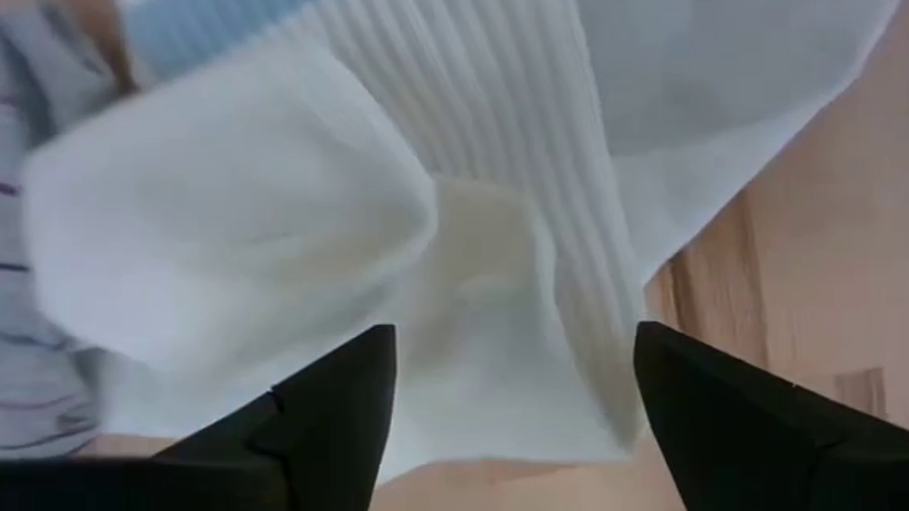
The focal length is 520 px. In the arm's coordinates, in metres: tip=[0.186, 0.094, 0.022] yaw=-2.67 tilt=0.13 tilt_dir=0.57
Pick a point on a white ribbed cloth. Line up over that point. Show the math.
White ribbed cloth: pixel (498, 187)
Going straight down, the gripper lands at: (534, 295)
Error right in the image ≈ -0.011 m
Error up in the image ≈ 0.028 m
Image right, in the arm's axes = (cos(yaw), sin(yaw)) = (cos(-2.67), sin(-2.67)) = (-0.891, -0.454)
Image up, in the arm's axes = (-sin(yaw), cos(yaw)) = (0.454, -0.891)
Move = error right · image right + error up · image up = -0.011 · (-0.891, -0.454) + 0.028 · (0.454, -0.891) = (0.023, -0.020) m
New position = tip + move = (0.186, 0.094) + (0.023, -0.020) = (0.209, 0.074) m
Distance to move = √(0.023² + (-0.020)²) = 0.030 m
Lined up before moving (within 0.02 m)? 0.030 ≥ 0.02, so no
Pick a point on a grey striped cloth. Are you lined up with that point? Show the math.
Grey striped cloth: pixel (16, 330)
Going straight down, the gripper lands at: (534, 295)
Error right in the image ≈ -0.153 m
Error up in the image ≈ -0.018 m
Image right, in the arm's axes = (cos(yaw), sin(yaw)) = (cos(-2.67), sin(-2.67)) = (-0.891, -0.454)
Image up, in the arm's axes = (-sin(yaw), cos(yaw)) = (0.454, -0.891)
Move = error right · image right + error up · image up = -0.153 · (-0.891, -0.454) + (-0.018) · (0.454, -0.891) = (0.128, 0.085) m
New position = tip + move = (0.186, 0.094) + (0.128, 0.085) = (0.314, 0.179) m
Distance to move = √(0.128² + 0.085²) = 0.154 m
Lined up (within 0.02 m)? 0.154 ≥ 0.02, so no
